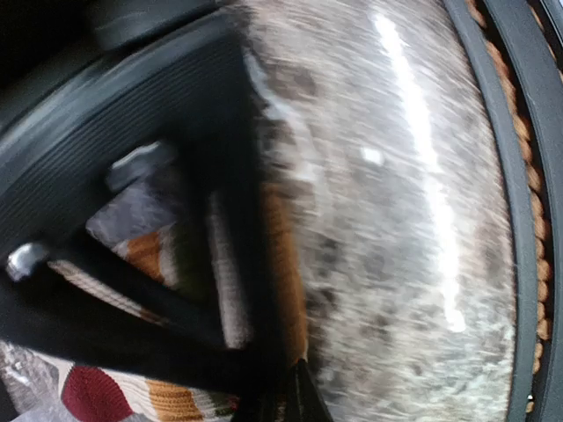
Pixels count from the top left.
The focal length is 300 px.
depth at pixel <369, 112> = 3.5 inches
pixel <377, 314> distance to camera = 3.6 inches
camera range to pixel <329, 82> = 3.6 inches
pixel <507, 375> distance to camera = 3.1 inches
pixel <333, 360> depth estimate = 3.8 inches
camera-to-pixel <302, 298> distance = 3.8 inches
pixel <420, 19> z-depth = 3.2 inches
